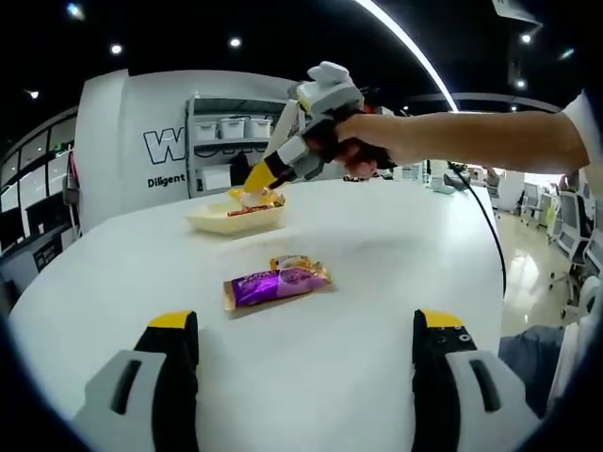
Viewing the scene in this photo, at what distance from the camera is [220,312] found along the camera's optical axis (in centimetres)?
13.5

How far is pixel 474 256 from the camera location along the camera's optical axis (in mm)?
184

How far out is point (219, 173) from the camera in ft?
7.02

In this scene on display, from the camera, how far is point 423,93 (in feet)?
11.33

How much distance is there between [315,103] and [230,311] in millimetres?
224

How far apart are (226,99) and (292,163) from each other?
2.35 m

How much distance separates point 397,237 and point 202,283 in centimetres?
25.8

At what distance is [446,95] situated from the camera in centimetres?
273.5

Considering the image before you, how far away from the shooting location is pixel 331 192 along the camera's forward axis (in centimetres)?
74.2

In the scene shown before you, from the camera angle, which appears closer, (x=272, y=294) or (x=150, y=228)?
(x=272, y=294)

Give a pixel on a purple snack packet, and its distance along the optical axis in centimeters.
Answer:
(276, 285), 14.9 centimeters

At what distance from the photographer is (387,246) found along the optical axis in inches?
9.61

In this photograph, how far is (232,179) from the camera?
7.876 ft

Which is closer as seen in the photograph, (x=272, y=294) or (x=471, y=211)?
(x=272, y=294)

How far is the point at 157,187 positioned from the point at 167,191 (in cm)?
14.7

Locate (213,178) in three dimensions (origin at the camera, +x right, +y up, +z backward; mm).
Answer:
(-1069, 550, -2092)

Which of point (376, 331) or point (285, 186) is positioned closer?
point (376, 331)

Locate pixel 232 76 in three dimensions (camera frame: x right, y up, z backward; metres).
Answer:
(-1.090, 2.217, -2.196)

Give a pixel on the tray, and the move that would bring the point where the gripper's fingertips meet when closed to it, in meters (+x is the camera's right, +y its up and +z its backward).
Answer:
[212,220], offset (-0.151, 0.059, -0.179)
